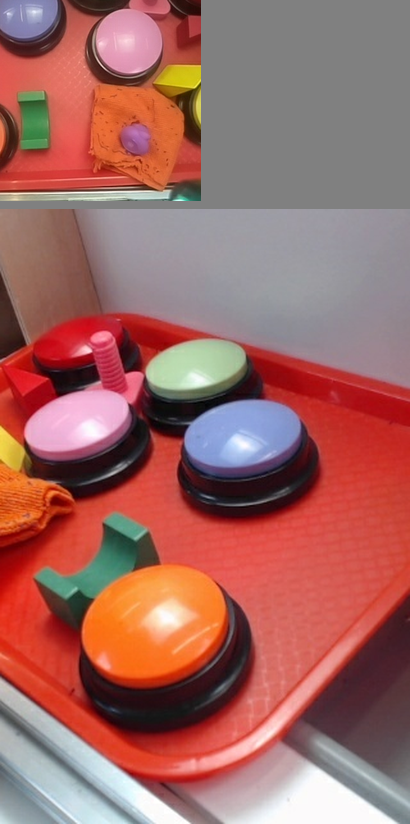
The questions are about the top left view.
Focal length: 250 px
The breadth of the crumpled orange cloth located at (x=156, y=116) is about 100 millimeters.
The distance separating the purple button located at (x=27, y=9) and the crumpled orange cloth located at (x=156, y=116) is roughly 177 millimeters.
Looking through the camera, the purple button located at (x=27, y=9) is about 261 millimeters away.
